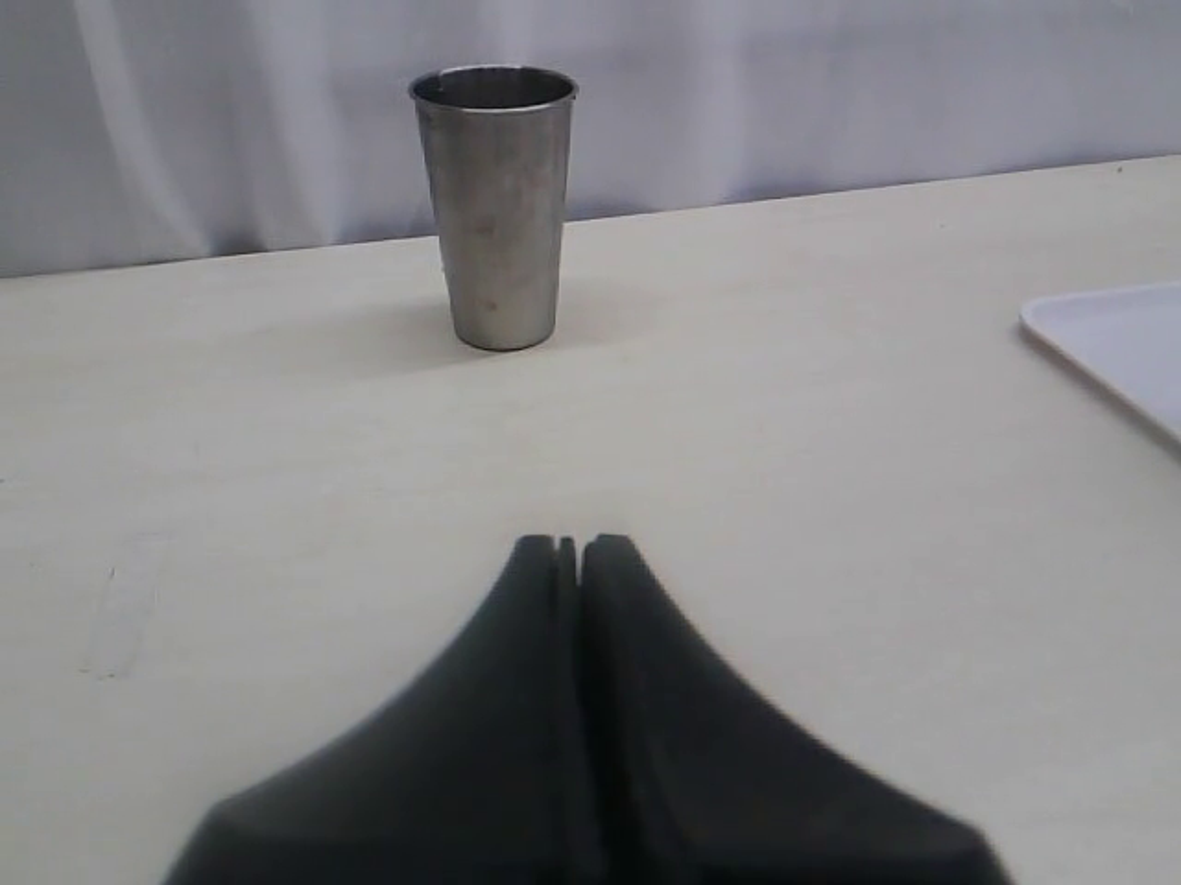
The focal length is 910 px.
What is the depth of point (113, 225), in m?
0.61
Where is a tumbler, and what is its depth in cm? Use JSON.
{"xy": [493, 209], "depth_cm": 47.0}
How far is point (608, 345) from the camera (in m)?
0.53
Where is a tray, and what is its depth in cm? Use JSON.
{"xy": [1115, 349], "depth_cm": 52.3}
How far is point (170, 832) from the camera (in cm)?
28.1
